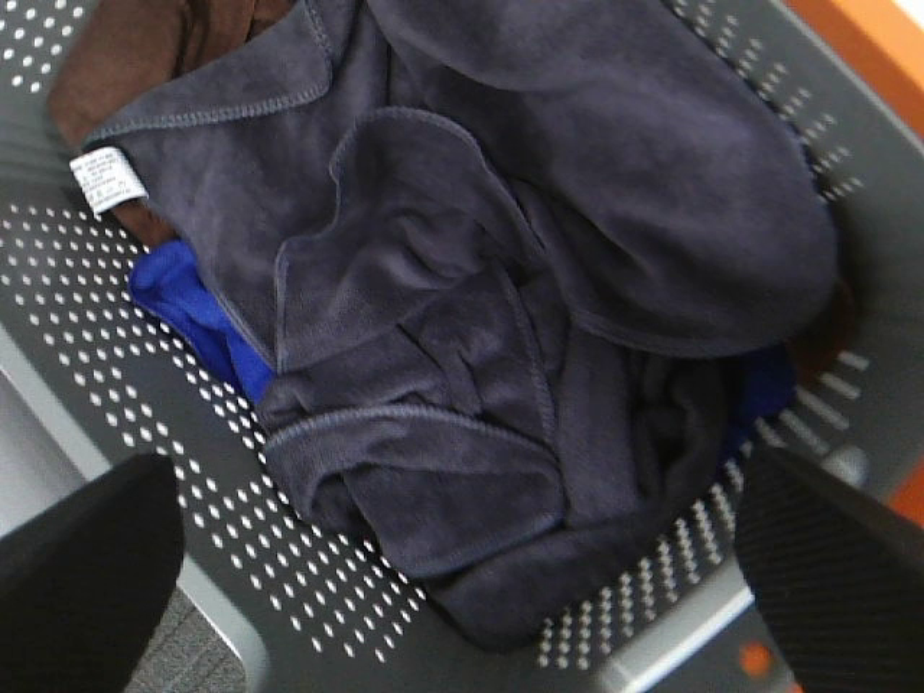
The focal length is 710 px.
Operator: Tell me the x, y, z offset in inches from the gripper's fingertips to the small white tag, along camera axes x right, y down, z forward.
Robot: -6.6, -3.8, 8.8
